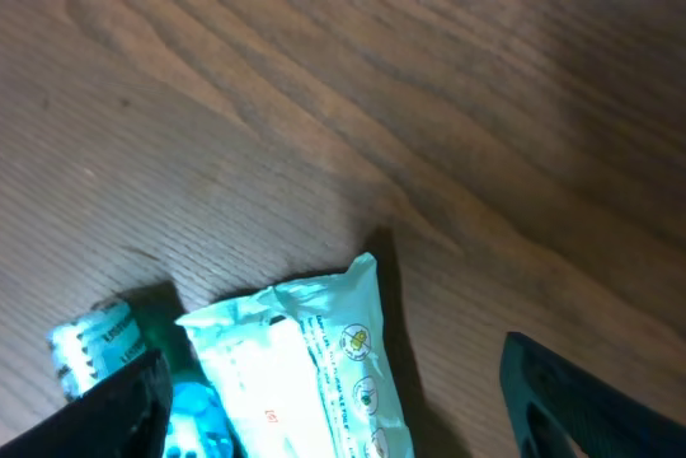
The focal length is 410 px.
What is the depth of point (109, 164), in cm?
18.8
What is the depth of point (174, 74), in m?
0.185
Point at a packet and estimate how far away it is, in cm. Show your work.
Pixel: (286, 341)
Edges: (216, 389), (386, 356)
Size in the image = √((386 − 216)² + (389 − 356)²) = 173 px
Physical size ≈ 6.7 cm
Distance from the camera = focal length × physical size ÷ size in the image = 410 × 6.7 ÷ 173 = 15.9 cm
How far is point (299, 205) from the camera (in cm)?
18.2
